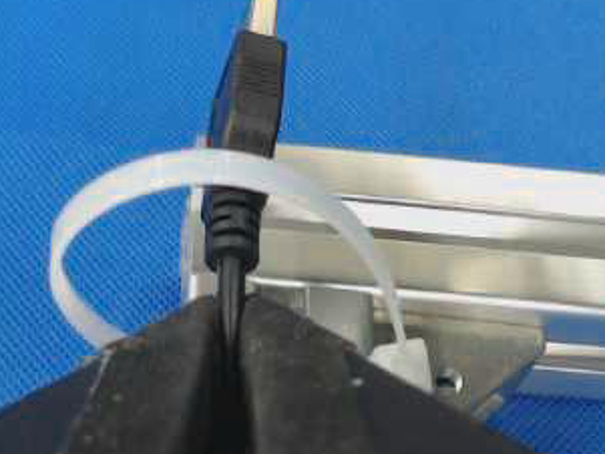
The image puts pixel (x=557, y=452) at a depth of 226 millimeters.
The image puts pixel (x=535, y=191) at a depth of 220 millimeters.
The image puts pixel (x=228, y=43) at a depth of 271 millimeters.
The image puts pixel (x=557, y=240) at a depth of 216 millimeters.
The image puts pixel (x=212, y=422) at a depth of 134 millimeters.
